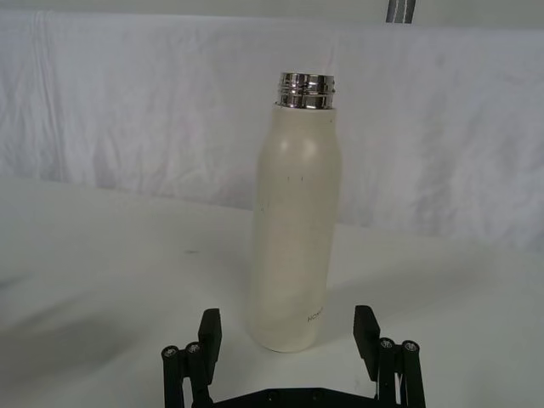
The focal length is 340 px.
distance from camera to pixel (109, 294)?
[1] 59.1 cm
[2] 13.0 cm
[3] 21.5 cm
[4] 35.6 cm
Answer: 4
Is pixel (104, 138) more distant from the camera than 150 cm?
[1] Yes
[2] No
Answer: 2
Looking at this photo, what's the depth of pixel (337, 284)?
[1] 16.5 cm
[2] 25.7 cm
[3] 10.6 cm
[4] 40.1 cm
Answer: 4
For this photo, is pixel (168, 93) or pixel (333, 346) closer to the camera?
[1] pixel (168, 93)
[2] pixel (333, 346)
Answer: 2
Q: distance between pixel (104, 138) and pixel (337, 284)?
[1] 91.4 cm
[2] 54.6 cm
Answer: 2
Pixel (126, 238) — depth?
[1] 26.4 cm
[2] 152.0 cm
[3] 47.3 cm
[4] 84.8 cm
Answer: 3
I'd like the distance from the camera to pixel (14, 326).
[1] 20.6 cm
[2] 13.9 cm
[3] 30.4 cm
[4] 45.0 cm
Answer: 3
